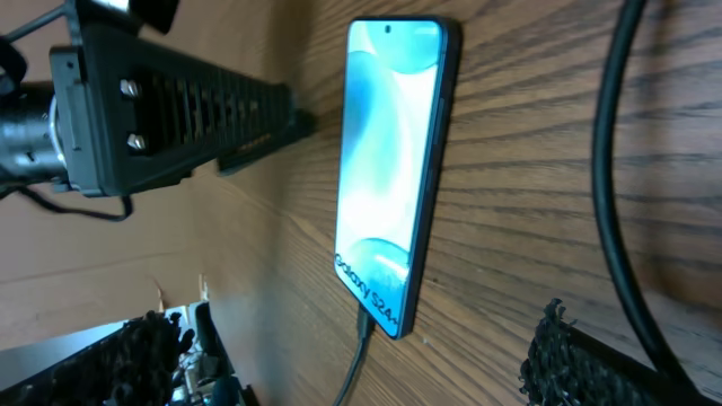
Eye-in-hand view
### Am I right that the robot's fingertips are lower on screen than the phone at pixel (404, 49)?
Yes

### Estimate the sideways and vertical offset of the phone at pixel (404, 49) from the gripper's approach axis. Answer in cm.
Right: 2.0 centimeters; up: 6.6 centimeters

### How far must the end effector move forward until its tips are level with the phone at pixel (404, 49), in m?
0.099 meters

